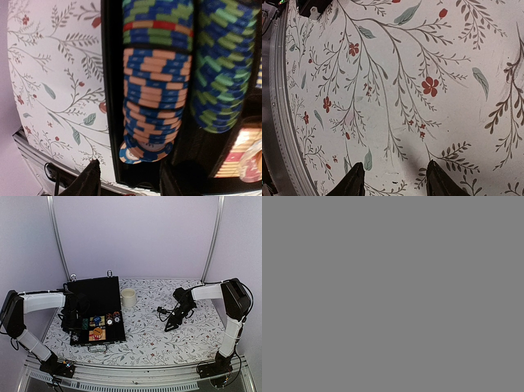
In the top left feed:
<question>What left-right shift would put the TCP in line with the floral cloth seen at column 57, row 82? [centimetres] Positive means left.</question>
<answer>+8.0</answer>
<question>Based on the hand-eye camera, up or down to aim at the floral cloth seen at column 57, row 82?</question>
<answer>up</answer>
<question>what depth is the floral cloth seen at column 57, row 82 at
[centimetres]</question>
<answer>13.9</answer>
